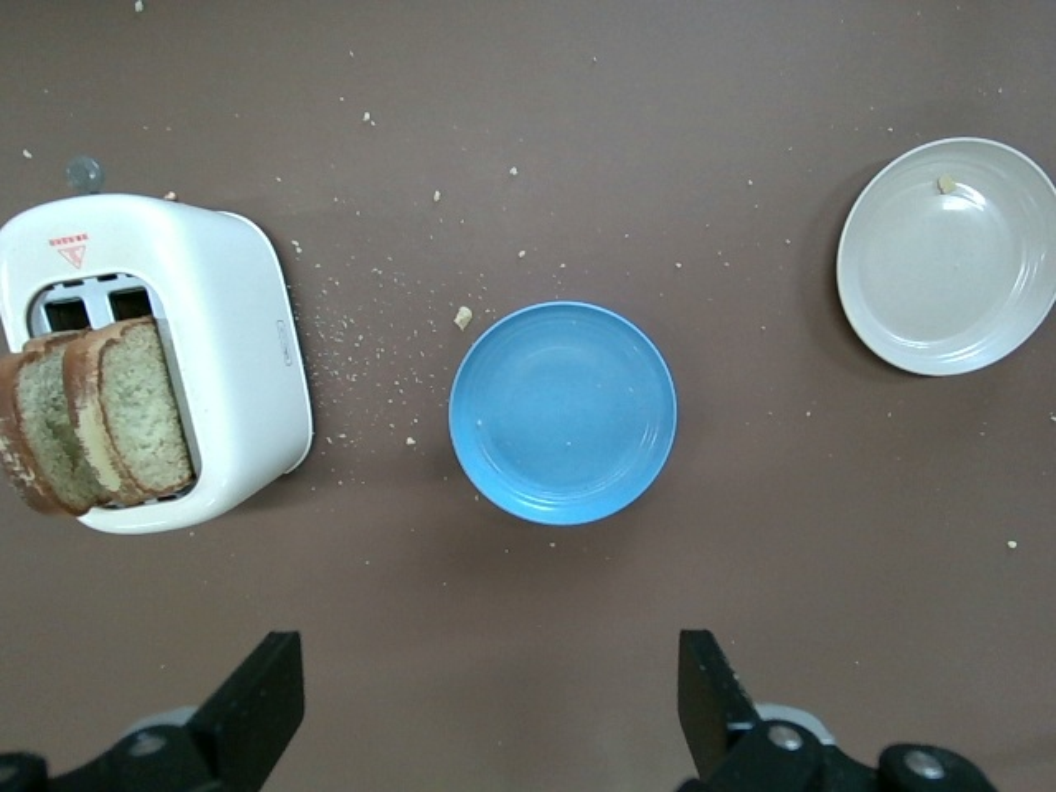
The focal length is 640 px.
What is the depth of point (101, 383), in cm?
34.5
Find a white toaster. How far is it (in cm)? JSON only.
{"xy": [198, 339], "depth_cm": 40.7}
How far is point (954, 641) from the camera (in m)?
0.623
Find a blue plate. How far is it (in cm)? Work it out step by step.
Location: (563, 411)
Edge pixels: (449, 414), (677, 414)
Size in the image = 677 − 449 = 228 px
True size ≈ 19.9 cm
Distance from the camera = focal length × true size / size in the image = 640 × 19.9 / 228 = 55.9 cm
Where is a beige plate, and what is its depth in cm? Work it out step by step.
Location: (946, 256)
Edge pixels: (945, 139), (945, 375)
Size in the image = 375 − 139 = 236 px
True size ≈ 19.9 cm
Distance from the camera = focal length × true size / size in the image = 640 × 19.9 / 236 = 54.0 cm
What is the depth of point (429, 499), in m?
0.594
